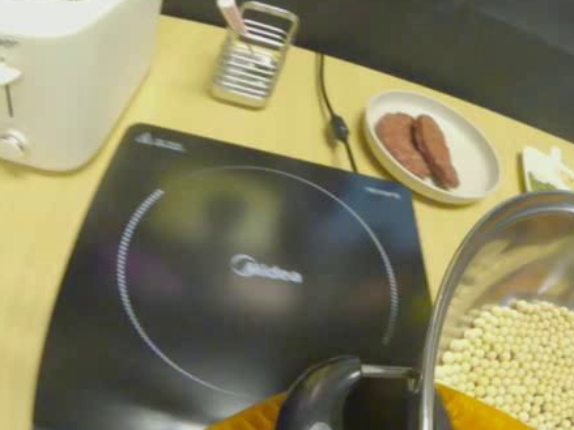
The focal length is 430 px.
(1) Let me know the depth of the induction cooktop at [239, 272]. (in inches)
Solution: Approximately 11.7 inches
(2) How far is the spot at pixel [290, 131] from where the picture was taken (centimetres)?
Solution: Approximately 49.8 centimetres
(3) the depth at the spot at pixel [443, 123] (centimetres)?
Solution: Approximately 59.0 centimetres
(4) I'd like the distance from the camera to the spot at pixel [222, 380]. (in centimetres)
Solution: Approximately 24.1 centimetres
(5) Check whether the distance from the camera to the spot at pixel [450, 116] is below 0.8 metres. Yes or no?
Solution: Yes
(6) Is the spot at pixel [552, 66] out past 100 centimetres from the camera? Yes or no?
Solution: No
